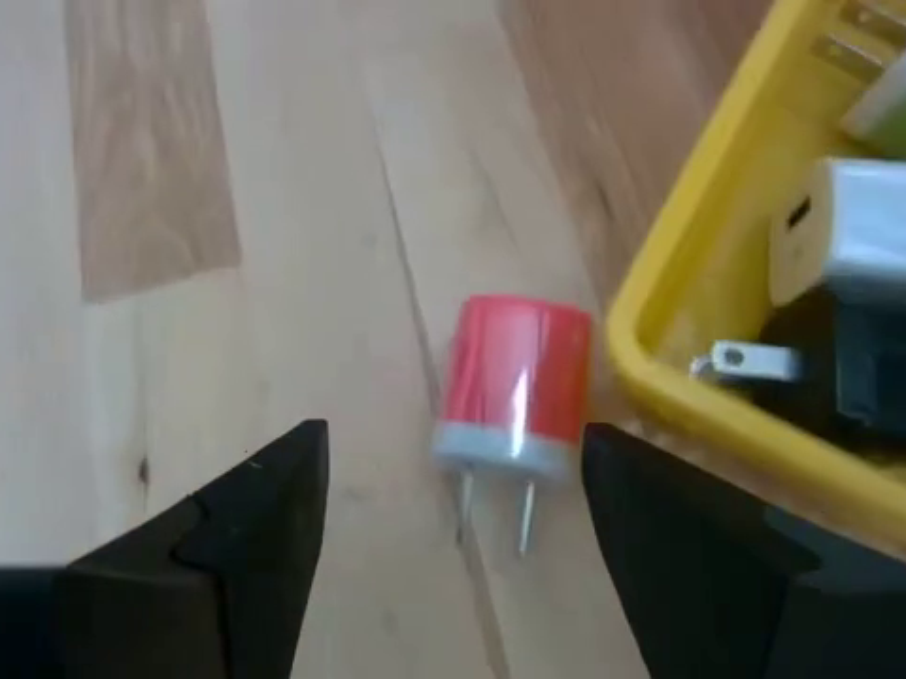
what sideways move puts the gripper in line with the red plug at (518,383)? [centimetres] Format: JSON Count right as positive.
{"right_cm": 1.3}

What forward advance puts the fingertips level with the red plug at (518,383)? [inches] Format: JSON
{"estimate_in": 0.7}

